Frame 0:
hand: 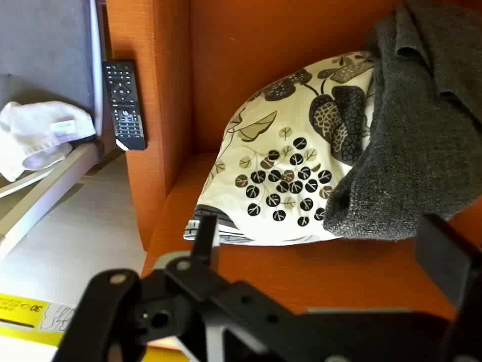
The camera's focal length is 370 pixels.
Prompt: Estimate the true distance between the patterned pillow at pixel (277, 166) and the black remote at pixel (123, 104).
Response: 0.299 m

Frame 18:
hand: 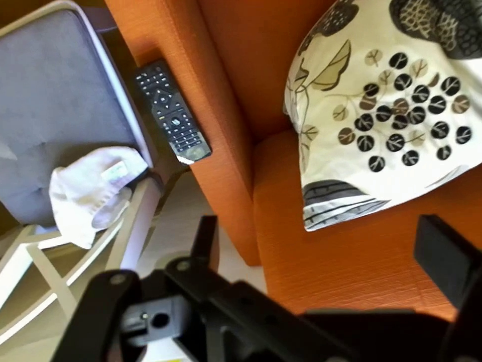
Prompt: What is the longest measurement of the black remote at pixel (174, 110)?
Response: 0.159 m

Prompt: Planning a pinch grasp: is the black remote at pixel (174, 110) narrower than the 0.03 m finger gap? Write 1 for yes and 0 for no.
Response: 0

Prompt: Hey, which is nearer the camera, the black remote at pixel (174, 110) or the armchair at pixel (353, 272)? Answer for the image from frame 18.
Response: the armchair

